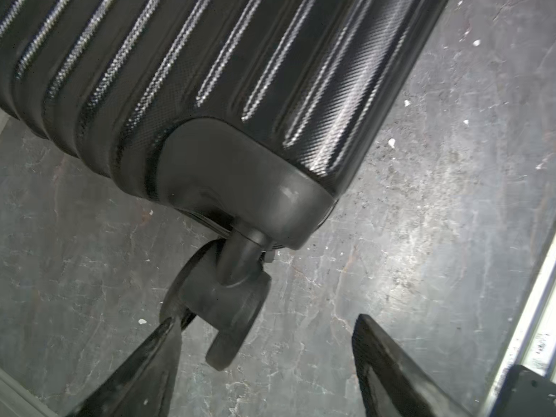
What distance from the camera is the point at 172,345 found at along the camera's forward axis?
89 millimetres

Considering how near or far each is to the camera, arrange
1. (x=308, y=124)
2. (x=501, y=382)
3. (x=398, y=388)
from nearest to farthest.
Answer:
(x=398, y=388), (x=308, y=124), (x=501, y=382)

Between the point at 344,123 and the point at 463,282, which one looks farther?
the point at 463,282

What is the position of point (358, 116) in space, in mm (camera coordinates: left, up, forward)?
(-35, 38, 105)

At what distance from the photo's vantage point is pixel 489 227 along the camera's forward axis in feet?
0.95

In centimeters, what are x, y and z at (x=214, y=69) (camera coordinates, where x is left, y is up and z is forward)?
(2.9, 5.9, 10.5)

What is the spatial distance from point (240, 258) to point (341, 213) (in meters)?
0.21

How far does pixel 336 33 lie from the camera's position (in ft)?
0.34

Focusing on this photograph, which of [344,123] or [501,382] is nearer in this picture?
[344,123]

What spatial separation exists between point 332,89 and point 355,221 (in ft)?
0.71

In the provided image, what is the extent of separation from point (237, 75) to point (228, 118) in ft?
0.06

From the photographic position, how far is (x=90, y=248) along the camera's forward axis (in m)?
0.32

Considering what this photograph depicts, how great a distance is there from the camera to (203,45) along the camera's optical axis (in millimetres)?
106

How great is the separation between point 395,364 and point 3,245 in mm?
496

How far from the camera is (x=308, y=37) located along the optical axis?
10.5cm

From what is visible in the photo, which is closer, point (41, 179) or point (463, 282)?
point (463, 282)

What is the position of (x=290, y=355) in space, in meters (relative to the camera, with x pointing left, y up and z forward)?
(-0.014, -0.163, 0.292)

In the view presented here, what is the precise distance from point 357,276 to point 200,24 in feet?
0.91

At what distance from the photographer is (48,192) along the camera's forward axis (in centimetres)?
32.8

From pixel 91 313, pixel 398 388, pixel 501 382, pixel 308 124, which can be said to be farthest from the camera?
pixel 91 313

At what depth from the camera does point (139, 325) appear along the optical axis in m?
0.30

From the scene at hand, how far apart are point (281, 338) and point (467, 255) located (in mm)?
234

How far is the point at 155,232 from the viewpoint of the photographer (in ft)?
1.03
